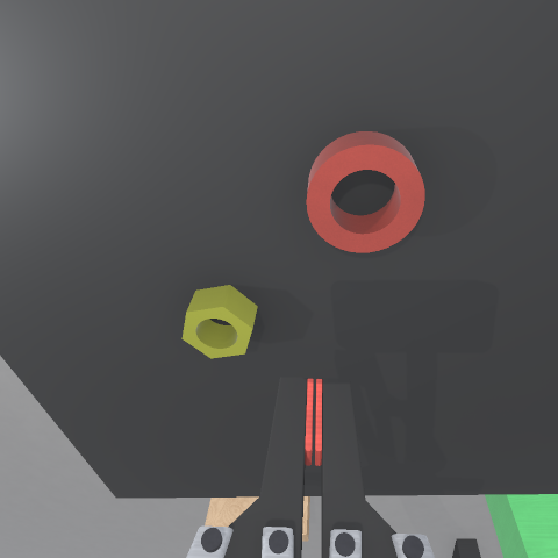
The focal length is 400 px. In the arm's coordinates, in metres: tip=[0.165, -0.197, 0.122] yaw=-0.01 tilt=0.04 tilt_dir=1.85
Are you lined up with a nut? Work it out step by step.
Nut: at (219, 334)
Spot straight below the gripper: (320, 228)
Error right in the picture: about -0.061 m
Error up in the picture: about -0.072 m
Picture right, in the arm's axes = (cos(yaw), sin(yaw)) = (cos(-0.01), sin(-0.01)) = (1.000, -0.010)
Picture up, in the arm's axes = (-sin(yaw), cos(yaw)) = (0.010, 1.000)
Move = error right * picture right + error up * picture up = -0.061 * (1.000, -0.010) + (-0.072) * (0.010, 1.000) = (-0.062, -0.071) m
Target = tip + move = (0.165, -0.197) + (-0.062, -0.071) = (0.103, -0.268) m
Distance to move = sqrt((-0.062)^2 + (-0.071)^2) = 0.094 m
Lined up (within 0.02 m)? 0.094 >= 0.02, so no
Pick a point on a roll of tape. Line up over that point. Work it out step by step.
Roll of tape: at (380, 221)
Spot straight below the gripper: (320, 228)
Error right in the picture: about 0.030 m
Error up in the picture: about 0.011 m
Picture right, in the arm's axes = (cos(yaw), sin(yaw)) = (cos(-0.01), sin(-0.01)) = (1.000, -0.010)
Picture up, in the arm's axes = (-sin(yaw), cos(yaw)) = (0.010, 1.000)
Move = error right * picture right + error up * picture up = 0.030 * (1.000, -0.010) + 0.011 * (0.010, 1.000) = (0.030, 0.011) m
Target = tip + move = (0.165, -0.197) + (0.030, 0.011) = (0.195, -0.186) m
Distance to move = sqrt(0.030^2 + 0.011^2) = 0.032 m
Already lined up (within 0.02 m)? 0.032 >= 0.02, so no
